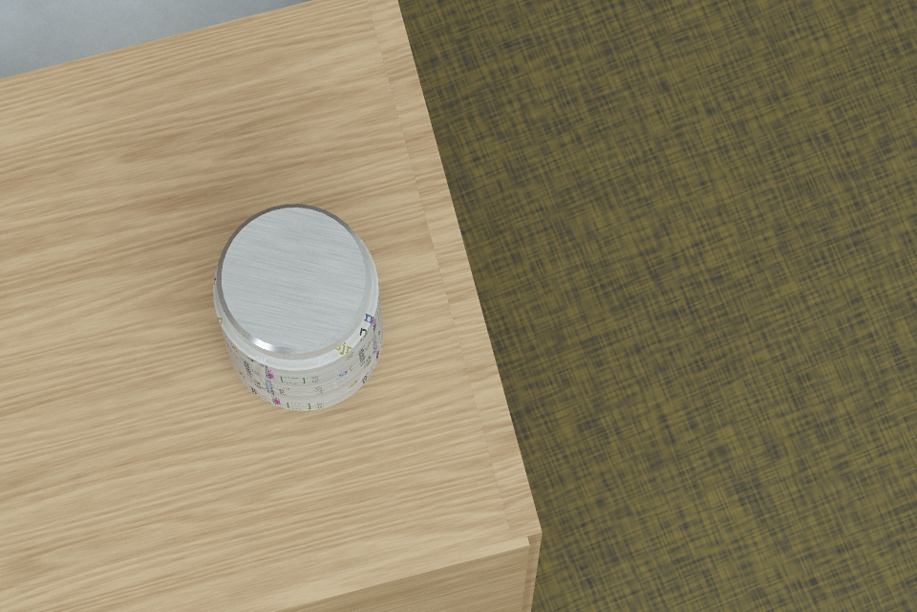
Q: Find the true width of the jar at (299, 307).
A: About 0.06 meters
